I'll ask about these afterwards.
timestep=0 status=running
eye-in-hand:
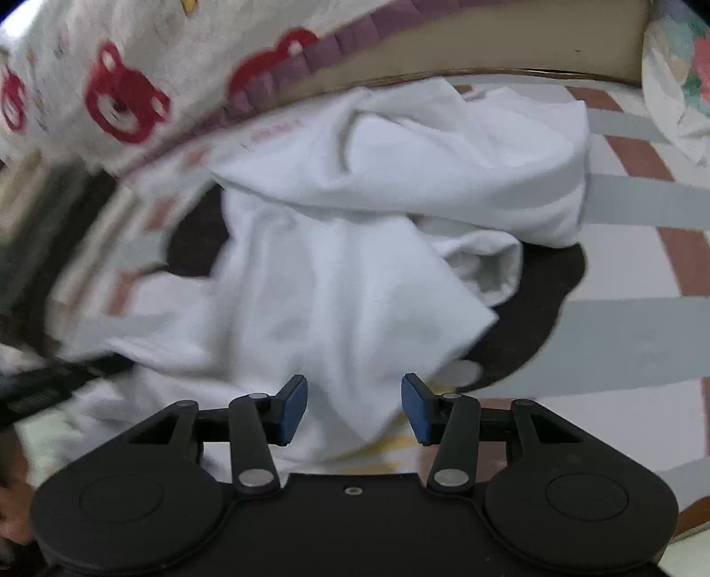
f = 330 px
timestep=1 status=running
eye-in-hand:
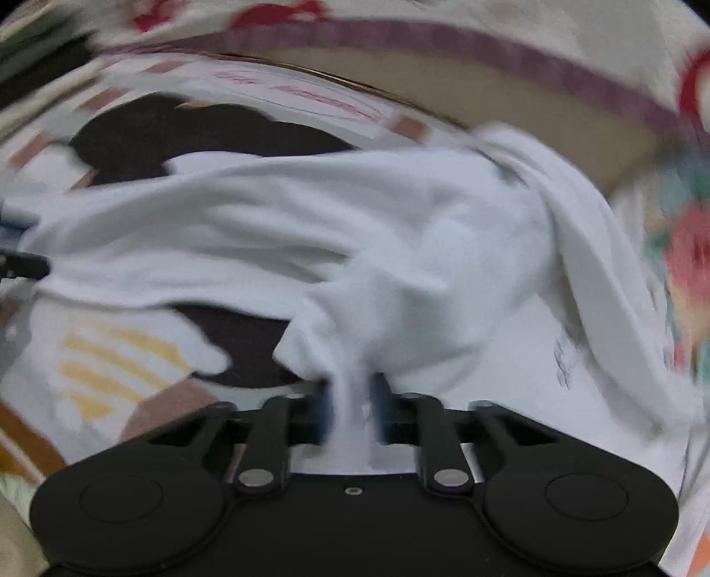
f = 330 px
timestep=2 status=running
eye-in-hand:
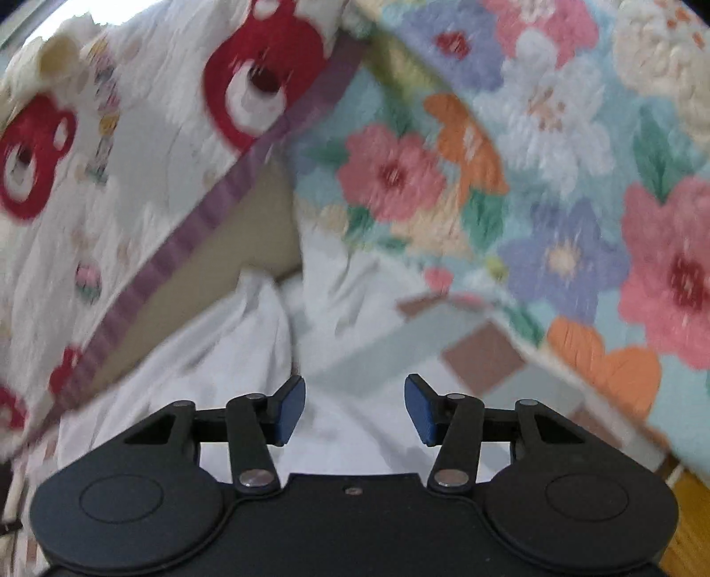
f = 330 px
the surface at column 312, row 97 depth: 39 cm.
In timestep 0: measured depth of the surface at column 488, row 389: 18 cm.
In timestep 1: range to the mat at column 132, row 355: 18 cm.
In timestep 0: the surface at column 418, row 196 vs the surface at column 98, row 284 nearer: The surface at column 418, row 196.
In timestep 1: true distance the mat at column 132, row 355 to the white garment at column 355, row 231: 16 cm.
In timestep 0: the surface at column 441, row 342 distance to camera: 15 cm.
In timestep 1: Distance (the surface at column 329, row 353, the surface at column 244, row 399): 7 cm.
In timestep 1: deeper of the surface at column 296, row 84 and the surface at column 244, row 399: The surface at column 296, row 84.
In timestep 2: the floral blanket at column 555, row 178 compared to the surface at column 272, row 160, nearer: The floral blanket at column 555, row 178.
